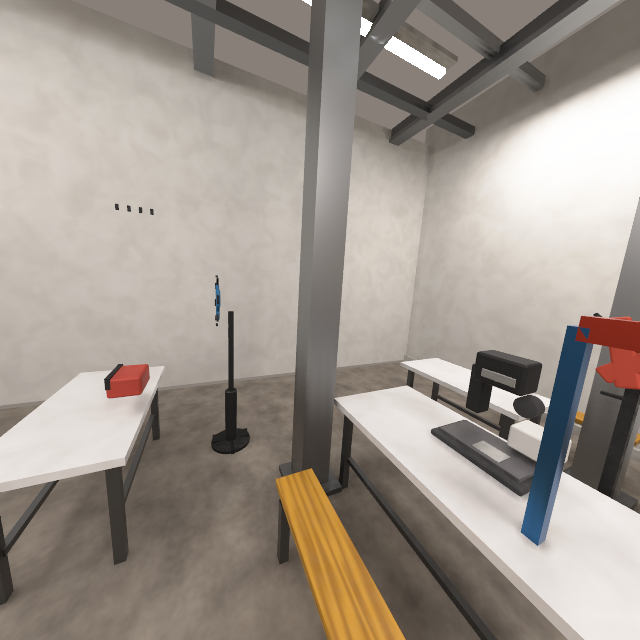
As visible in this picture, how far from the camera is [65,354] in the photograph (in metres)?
3.29

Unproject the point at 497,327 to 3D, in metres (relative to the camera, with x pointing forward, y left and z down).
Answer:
(4.106, -2.993, 0.126)

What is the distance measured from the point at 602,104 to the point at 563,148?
1.559ft

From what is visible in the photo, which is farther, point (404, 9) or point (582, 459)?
point (404, 9)

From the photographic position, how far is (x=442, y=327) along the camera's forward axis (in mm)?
5060

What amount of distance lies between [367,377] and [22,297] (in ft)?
16.80

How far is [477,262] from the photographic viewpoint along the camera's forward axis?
4.39 m

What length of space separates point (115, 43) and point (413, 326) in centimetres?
652.9

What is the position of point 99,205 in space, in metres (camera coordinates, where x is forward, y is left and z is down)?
(3.180, 2.879, -1.495)

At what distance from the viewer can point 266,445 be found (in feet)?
8.72

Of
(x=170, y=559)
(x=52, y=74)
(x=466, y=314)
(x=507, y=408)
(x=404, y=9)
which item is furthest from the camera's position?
(x=466, y=314)

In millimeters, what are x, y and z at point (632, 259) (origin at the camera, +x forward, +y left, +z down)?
(1950, -2503, -485)

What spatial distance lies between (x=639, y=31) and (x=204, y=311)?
20.903 feet

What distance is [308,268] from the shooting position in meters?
1.82

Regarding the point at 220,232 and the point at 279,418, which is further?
the point at 220,232

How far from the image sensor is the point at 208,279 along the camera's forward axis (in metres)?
3.87

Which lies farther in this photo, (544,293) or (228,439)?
(544,293)

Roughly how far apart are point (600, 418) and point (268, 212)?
15.328 feet

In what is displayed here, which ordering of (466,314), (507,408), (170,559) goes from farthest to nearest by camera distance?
(466,314)
(507,408)
(170,559)

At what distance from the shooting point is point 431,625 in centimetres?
132.1

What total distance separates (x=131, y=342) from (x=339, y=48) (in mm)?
4096

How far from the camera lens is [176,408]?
10.740 ft

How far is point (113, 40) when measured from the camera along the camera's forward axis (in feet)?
9.77
